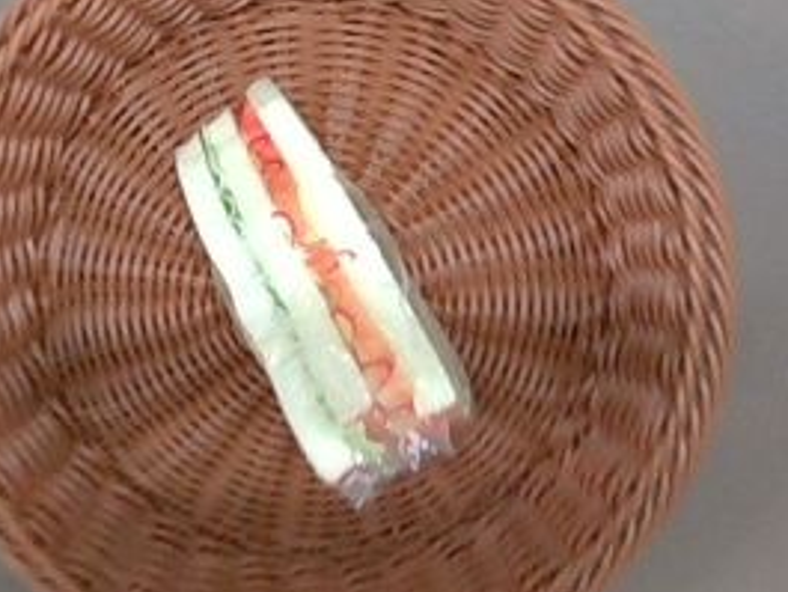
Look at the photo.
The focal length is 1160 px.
width of the sandwich @ (316, 293)? I need it in cm.
=> roughly 5 centimeters
Give me the range from the camera to the sandwich @ (316, 293). I need it in cm.
=> Roughly 35 centimeters.
